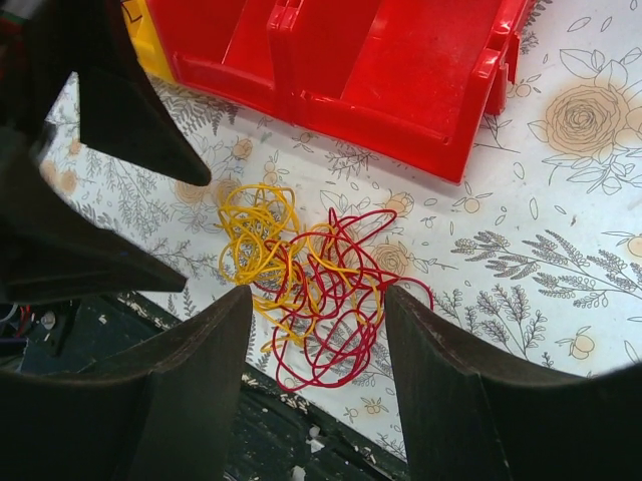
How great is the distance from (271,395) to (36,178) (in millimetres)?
228

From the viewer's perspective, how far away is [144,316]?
1.224ft

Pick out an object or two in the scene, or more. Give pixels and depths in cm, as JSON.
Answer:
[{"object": "snarl", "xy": [312, 276], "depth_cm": 28.7}]

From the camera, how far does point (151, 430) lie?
63mm

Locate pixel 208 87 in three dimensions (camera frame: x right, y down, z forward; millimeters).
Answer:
(-86, -120, 299)

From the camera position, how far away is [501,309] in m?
0.235

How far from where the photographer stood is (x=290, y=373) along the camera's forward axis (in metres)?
0.289

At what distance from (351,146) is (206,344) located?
0.219 m

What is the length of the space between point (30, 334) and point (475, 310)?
0.451 m

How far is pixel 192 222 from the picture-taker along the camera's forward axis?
0.341 metres

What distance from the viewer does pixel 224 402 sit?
0.108 m

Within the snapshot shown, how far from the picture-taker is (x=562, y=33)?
23.2 centimetres

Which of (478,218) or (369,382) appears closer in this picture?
(478,218)

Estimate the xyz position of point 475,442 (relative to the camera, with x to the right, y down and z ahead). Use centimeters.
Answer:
(2.5, 3.2, 6.3)

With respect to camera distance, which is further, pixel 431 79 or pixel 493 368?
pixel 431 79

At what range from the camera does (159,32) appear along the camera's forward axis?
286 mm

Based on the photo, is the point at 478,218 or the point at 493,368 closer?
the point at 493,368

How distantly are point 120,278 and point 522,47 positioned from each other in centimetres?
26.5
